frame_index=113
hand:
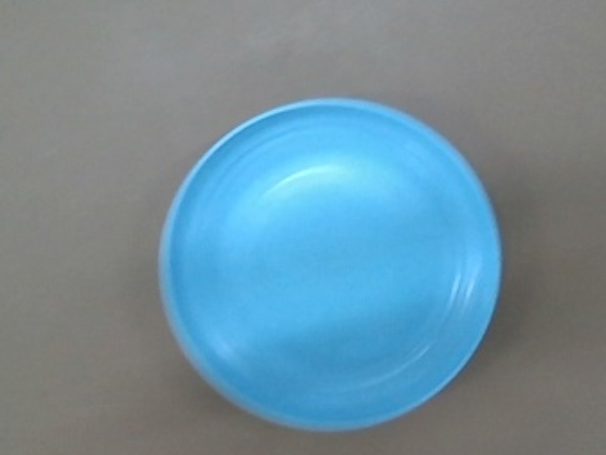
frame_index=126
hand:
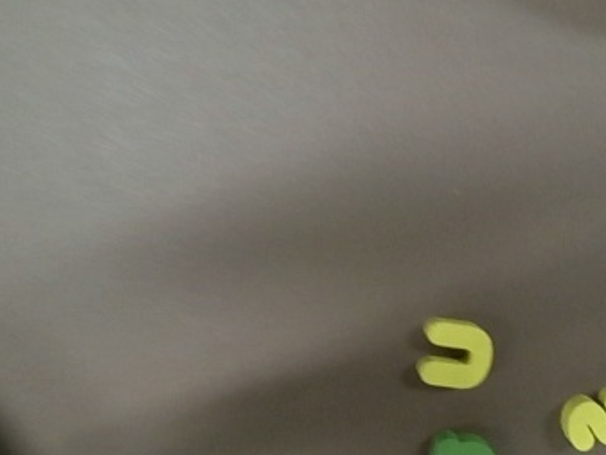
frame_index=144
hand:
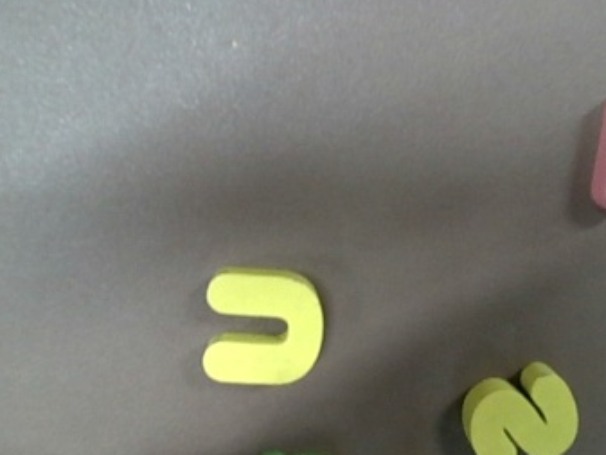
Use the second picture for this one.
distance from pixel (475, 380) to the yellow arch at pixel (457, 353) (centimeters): 1.2
